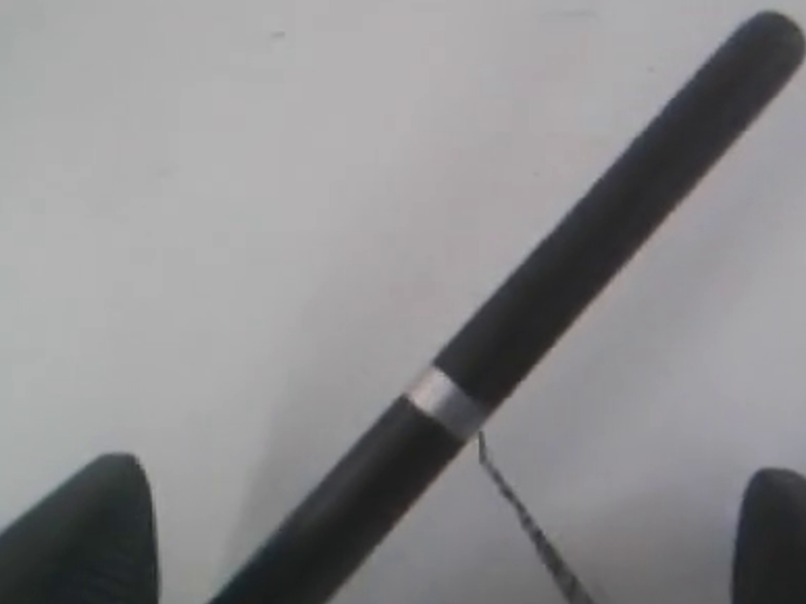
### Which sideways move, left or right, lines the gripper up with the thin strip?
Right

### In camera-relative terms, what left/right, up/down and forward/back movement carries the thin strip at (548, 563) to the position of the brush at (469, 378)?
1.2 cm left / 2.9 cm up / 3.9 cm back

